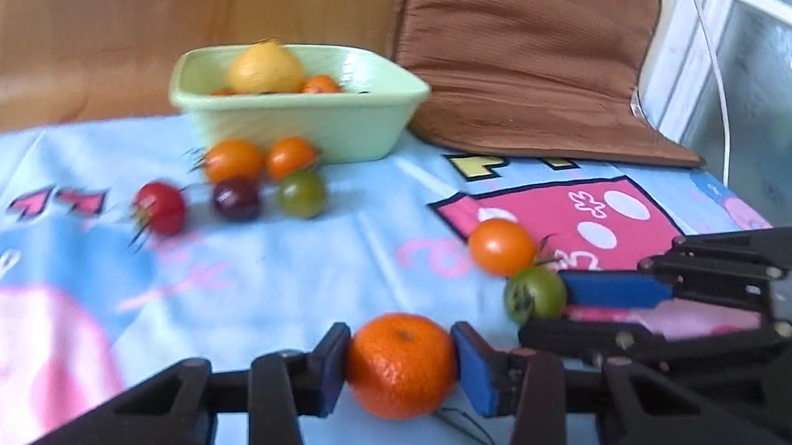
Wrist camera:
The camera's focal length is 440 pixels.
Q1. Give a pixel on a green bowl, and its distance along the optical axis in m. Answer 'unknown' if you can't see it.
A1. (x=303, y=115), 0.247 meters

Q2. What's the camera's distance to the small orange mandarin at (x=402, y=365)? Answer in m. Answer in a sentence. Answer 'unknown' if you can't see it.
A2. Seen from the camera, the small orange mandarin at (x=402, y=365) lies at a depth of 0.129 meters.

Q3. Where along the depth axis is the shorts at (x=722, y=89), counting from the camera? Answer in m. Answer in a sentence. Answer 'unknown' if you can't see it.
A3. unknown

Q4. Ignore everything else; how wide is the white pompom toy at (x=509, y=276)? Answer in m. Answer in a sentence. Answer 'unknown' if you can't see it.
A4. unknown

